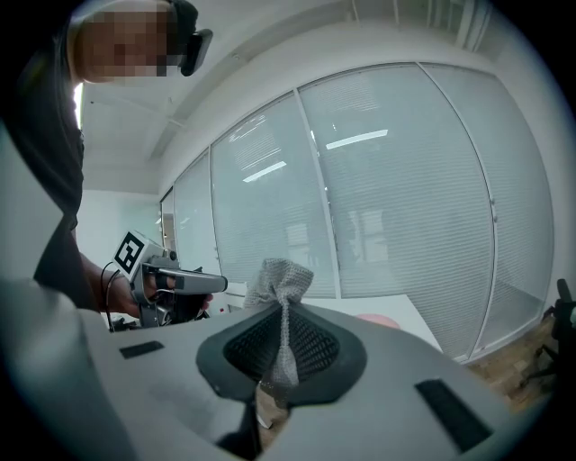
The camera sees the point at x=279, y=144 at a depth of 88.8 centimeters.
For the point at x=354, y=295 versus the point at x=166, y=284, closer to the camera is the point at x=166, y=284.
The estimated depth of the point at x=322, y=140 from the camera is 76.2 centimeters.
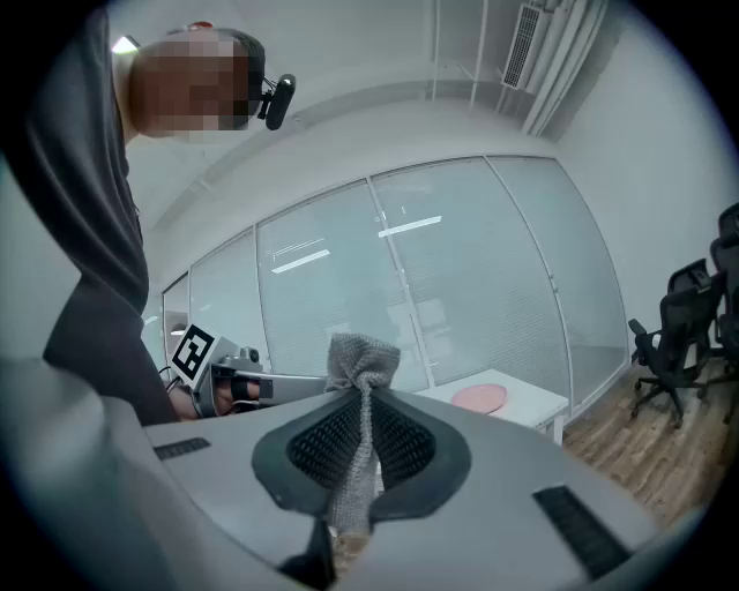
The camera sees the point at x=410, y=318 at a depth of 104.2 centimeters.
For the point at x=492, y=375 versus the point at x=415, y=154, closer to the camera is the point at x=492, y=375.
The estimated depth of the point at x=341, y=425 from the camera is 7.7 centimeters.
